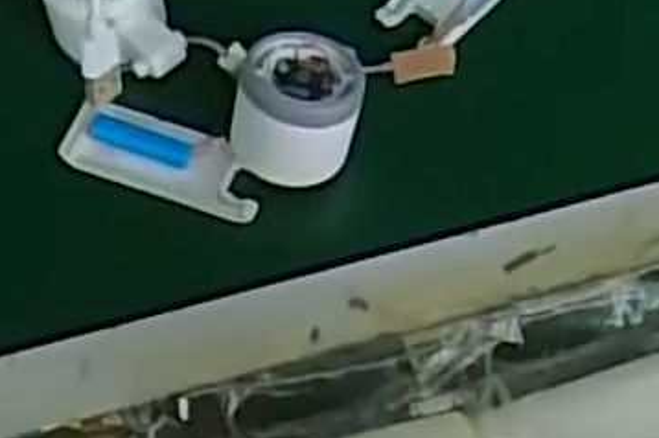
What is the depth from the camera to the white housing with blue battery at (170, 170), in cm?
64.3
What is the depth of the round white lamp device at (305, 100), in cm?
62.4
